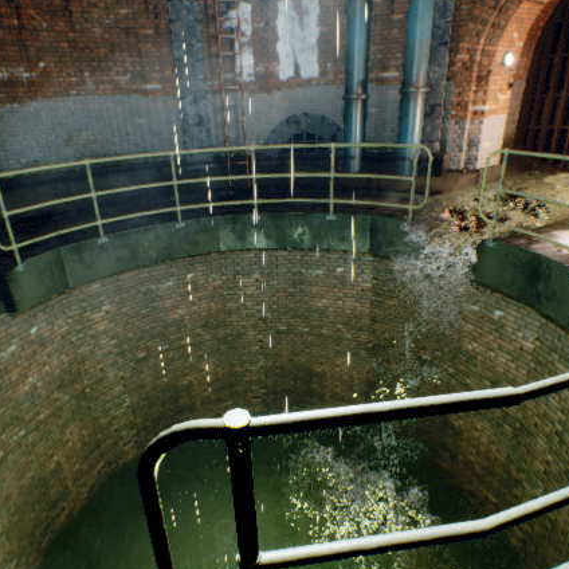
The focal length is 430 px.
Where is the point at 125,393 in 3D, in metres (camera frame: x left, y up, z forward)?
(3.24, -2.23, 8.54)

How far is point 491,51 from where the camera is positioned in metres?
8.92

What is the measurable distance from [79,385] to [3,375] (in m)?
1.64

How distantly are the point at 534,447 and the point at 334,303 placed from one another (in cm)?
421

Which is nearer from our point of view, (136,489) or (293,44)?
(136,489)

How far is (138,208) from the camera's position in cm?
901

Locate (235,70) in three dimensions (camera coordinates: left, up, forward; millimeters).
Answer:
(1190, 5102, 10389)

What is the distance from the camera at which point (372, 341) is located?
9053mm

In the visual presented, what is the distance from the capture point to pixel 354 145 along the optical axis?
741 centimetres

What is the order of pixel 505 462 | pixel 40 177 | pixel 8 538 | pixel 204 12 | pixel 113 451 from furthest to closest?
pixel 204 12, pixel 40 177, pixel 113 451, pixel 505 462, pixel 8 538

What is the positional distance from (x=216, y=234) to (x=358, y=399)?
4892 mm

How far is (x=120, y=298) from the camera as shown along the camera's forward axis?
26.1ft

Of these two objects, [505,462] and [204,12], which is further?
[204,12]

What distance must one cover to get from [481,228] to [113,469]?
859cm

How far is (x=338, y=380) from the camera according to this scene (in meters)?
9.73

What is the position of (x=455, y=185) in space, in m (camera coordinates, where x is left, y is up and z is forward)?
(-3.61, 2.07, 9.34)

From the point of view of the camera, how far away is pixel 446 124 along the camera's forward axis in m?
9.82

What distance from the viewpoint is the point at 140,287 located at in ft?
27.0

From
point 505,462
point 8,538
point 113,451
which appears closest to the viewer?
point 8,538

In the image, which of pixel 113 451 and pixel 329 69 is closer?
pixel 113 451

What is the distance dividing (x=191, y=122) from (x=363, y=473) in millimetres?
9516

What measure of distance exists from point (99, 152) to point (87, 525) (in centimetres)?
806

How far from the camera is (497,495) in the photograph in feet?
24.6
